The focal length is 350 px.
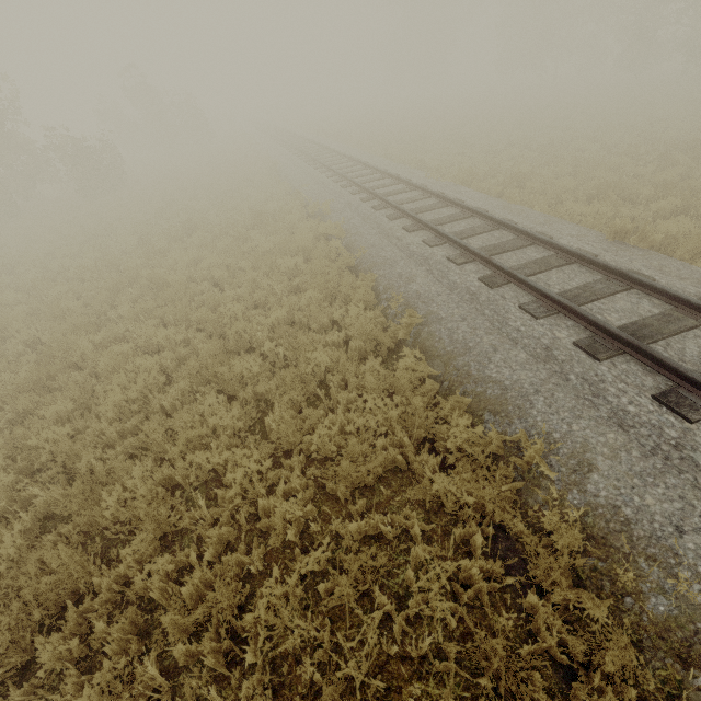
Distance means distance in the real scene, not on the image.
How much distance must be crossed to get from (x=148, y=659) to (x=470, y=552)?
3.43 m

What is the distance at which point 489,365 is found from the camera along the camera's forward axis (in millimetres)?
5449

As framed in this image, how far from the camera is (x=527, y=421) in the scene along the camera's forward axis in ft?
15.1

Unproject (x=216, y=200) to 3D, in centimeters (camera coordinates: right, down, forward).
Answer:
(-661, -736, 1727)

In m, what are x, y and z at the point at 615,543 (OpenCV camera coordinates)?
(2.60, 1.90, 3.45)

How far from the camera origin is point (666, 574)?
10.3 ft

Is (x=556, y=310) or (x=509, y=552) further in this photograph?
(x=556, y=310)

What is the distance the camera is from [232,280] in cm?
954

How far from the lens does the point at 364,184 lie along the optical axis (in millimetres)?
14453

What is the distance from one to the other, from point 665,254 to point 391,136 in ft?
68.8

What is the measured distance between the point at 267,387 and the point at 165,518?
97.1 inches

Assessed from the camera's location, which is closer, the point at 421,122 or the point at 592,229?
the point at 592,229

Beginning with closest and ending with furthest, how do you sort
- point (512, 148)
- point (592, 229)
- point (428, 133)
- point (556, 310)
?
point (556, 310)
point (592, 229)
point (512, 148)
point (428, 133)

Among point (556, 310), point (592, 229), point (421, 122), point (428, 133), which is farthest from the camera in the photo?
point (421, 122)

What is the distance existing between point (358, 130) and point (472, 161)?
1670 centimetres

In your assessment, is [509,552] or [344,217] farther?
[344,217]

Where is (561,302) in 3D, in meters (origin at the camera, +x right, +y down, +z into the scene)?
(3.52, -0.80, 5.85)

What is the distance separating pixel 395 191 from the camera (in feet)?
42.2

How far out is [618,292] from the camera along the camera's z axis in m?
6.18

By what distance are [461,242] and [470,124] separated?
2084cm

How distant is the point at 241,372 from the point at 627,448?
19.0 ft

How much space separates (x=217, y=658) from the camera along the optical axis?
335 cm

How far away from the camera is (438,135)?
23062mm
